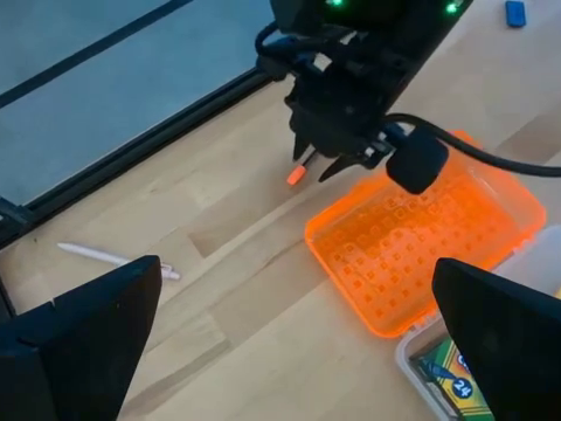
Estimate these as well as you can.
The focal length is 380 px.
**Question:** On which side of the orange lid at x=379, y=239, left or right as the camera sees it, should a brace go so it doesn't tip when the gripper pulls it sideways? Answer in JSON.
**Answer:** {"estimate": "left"}

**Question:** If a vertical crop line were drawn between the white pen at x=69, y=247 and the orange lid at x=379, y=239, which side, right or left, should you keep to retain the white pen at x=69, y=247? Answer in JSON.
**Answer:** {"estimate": "left"}

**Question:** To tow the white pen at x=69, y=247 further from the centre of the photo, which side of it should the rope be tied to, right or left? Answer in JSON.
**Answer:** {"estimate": "left"}

